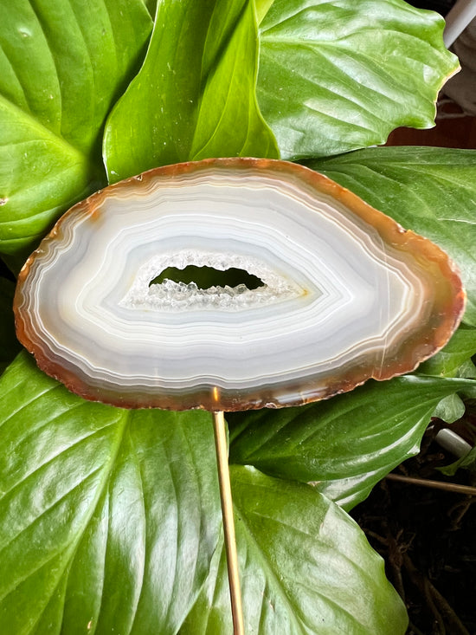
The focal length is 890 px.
As far as I can tell, the green leaf seen at <298, 567> is 22 cm from the camera.
As far as I can tell, the gold metal rod seen at <228, 521> is 19 cm from the camera.
As far as I can tell, the agate plant stake seen at <229, 332> is 18 cm from the camera.
As far as I can tell, the spot at <149, 424> is 20 cm from the camera.
As far as I can tell, the spot at <240, 77> is 18 cm from the camera.
As far as I can tell, the spot at <43, 169> is 20 cm from the camera.
